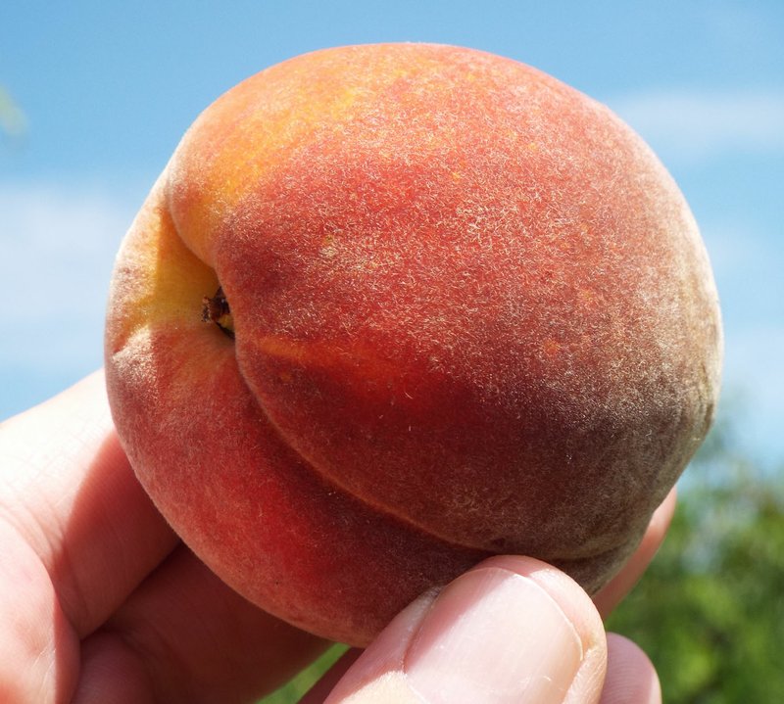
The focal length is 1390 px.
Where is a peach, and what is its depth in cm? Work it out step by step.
Location: (410, 333)
Edges: (111, 397), (709, 264)
Span in the image = √((709 - 111)² + (397 - 264)²) = 613 px
Real span ≈ 6.5 cm
Depth = focal length × real span / span in the image = 1390 × 6.5 / 613 = 14.7 cm
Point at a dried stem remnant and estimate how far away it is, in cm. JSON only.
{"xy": [219, 312], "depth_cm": 15.7}
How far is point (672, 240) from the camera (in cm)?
15.6
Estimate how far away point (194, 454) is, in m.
0.148
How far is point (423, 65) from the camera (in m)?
0.153
